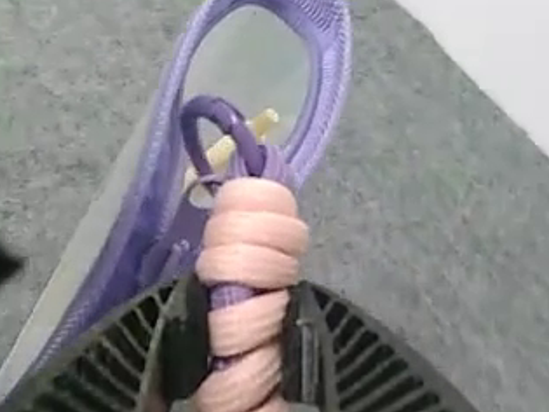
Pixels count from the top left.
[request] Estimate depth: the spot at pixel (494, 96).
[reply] 21.9 in
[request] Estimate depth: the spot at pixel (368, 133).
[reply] 19.5 in
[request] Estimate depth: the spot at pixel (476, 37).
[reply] 21.7 in
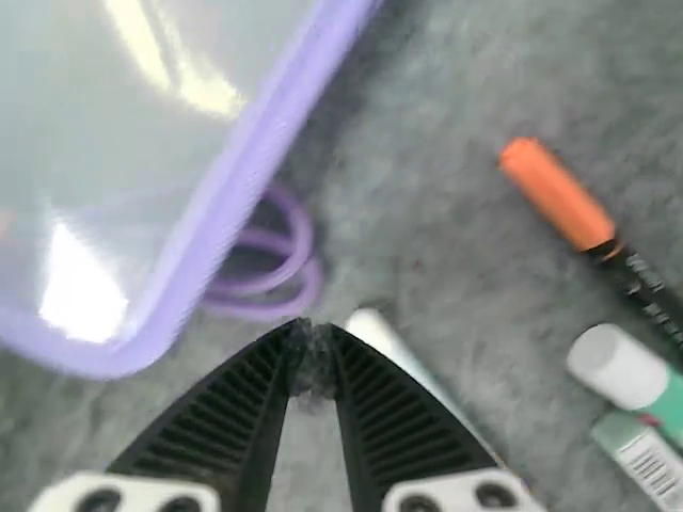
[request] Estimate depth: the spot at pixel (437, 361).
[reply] 6.6 in
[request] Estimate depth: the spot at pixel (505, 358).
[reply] 6.7 in
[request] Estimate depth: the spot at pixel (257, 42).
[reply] 5.9 in
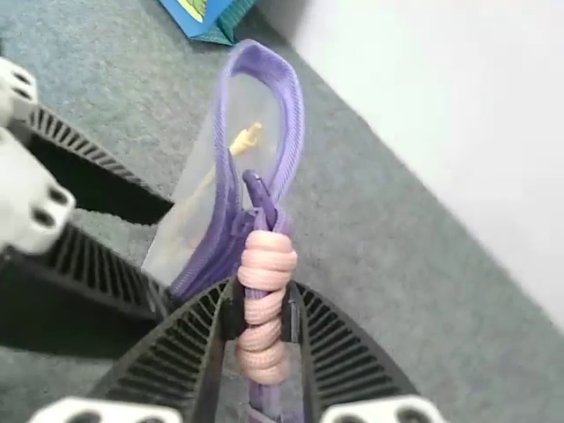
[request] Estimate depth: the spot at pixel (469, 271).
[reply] 18.2 in
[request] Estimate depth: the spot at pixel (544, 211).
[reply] 17.1 in
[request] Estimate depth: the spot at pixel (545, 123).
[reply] 16.0 in
